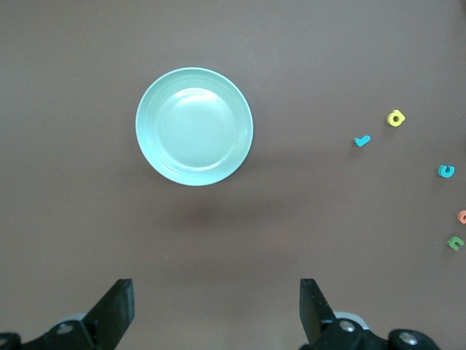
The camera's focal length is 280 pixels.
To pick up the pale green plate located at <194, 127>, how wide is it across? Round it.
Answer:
about 20 centimetres
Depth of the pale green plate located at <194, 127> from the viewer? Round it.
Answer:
about 49 centimetres
